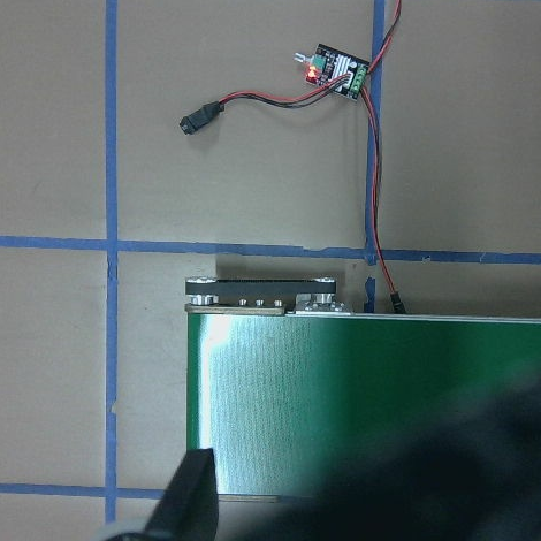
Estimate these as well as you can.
fingertips to the circuit board at (330, 63): 39.7 cm
